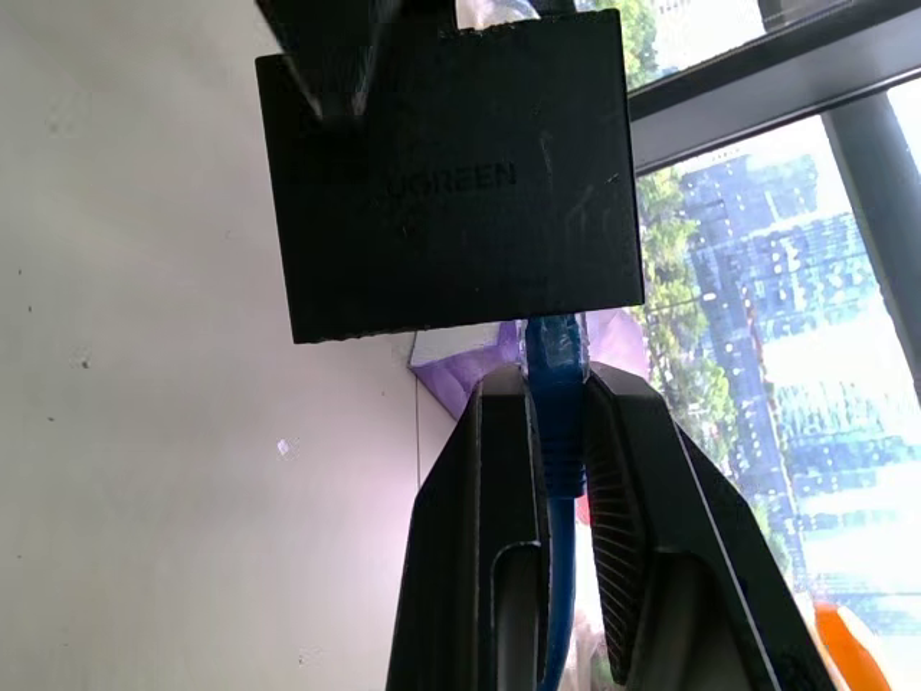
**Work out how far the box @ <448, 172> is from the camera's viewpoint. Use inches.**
3.4

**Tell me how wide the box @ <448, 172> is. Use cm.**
5.4

